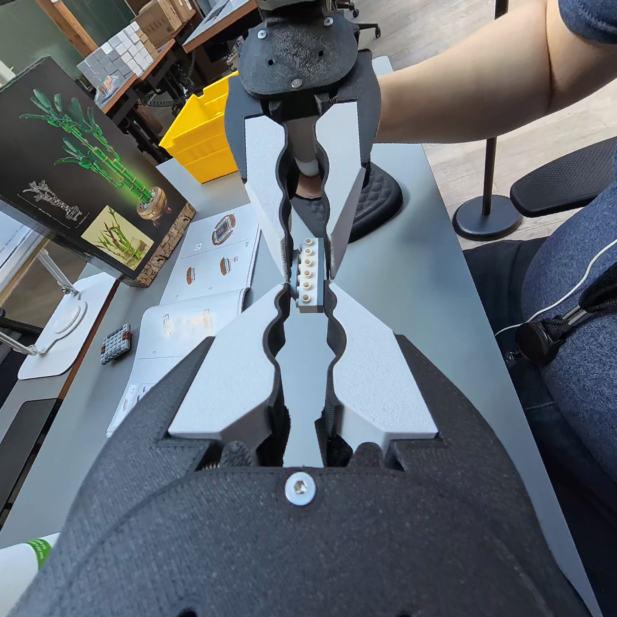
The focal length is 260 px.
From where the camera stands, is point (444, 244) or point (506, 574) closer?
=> Point (506, 574)
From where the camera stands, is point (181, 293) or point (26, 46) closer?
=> Point (181, 293)
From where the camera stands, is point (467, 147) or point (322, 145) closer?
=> Point (322, 145)
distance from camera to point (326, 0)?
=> About 15.4 centimeters
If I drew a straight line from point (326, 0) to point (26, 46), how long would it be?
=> About 675.9 centimeters
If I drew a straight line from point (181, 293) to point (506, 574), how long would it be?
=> About 44.9 centimeters
